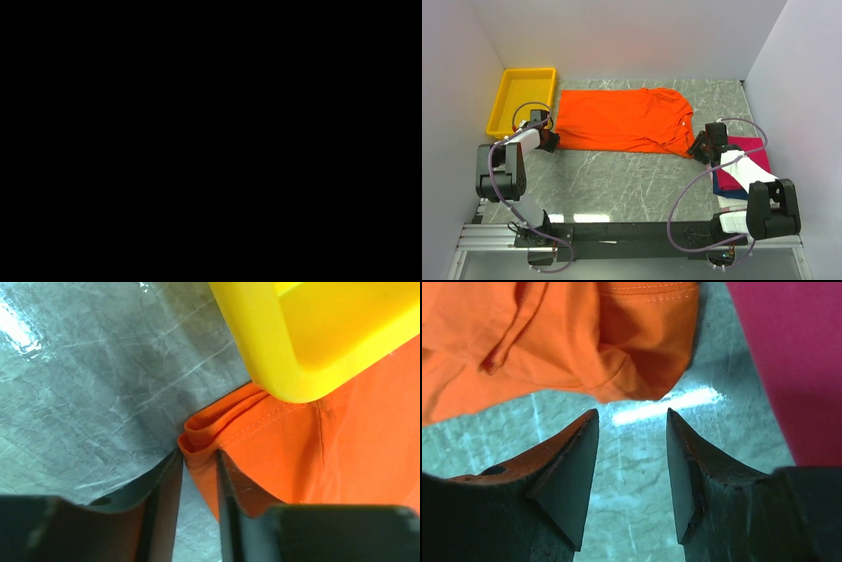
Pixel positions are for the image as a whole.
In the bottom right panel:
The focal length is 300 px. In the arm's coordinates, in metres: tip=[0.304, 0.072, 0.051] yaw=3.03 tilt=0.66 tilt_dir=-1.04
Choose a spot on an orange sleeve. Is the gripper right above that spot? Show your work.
Orange sleeve: pixel (642, 314)
Where the gripper would land: (650, 400)
Offset right in the picture ~ -0.006 m
Offset up in the picture ~ 0.047 m
Picture right, in the arm's axes = (cos(yaw), sin(yaw)) = (cos(3.03), sin(3.03)) = (-0.994, 0.111)
Picture up, in the arm's axes = (-sin(yaw), cos(yaw)) = (-0.111, -0.994)
Move = offset right * picture right + offset up * picture up = -0.006 * (-0.994, 0.111) + 0.047 * (-0.111, -0.994) = (0.001, -0.047) m
Goal = tip + move = (0.304, 0.072) + (0.001, -0.047) = (0.305, 0.025) m
Distance to move = sqrt(0.001**2 + (-0.047)**2) = 0.047 m
Lined up (within 0.02 m)? 0.047 >= 0.02, so no
